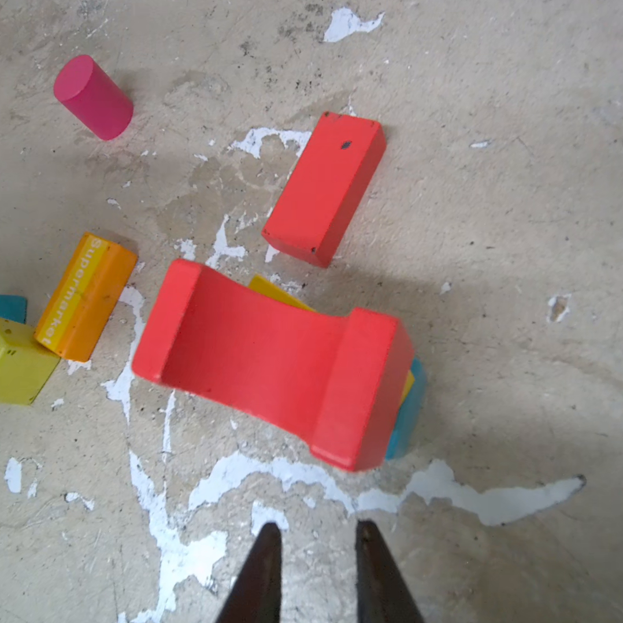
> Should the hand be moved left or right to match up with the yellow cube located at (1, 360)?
left
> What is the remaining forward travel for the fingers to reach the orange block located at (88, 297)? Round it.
roughly 12 centimetres
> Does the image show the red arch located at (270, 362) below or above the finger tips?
above
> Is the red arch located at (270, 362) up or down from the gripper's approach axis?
up
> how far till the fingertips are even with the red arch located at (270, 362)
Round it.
roughly 2 centimetres
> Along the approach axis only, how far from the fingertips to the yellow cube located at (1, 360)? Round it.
roughly 9 centimetres
